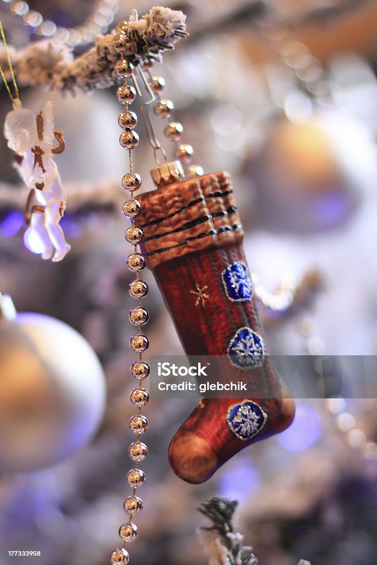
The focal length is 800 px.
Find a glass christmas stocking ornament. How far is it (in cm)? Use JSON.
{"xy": [210, 315], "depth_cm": 29.8}
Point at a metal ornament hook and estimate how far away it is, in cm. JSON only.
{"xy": [148, 120], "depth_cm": 32.0}
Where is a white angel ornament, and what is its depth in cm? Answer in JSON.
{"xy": [40, 174], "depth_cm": 31.6}
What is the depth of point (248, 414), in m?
0.297
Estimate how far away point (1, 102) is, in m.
0.396
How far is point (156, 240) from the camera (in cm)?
29.5
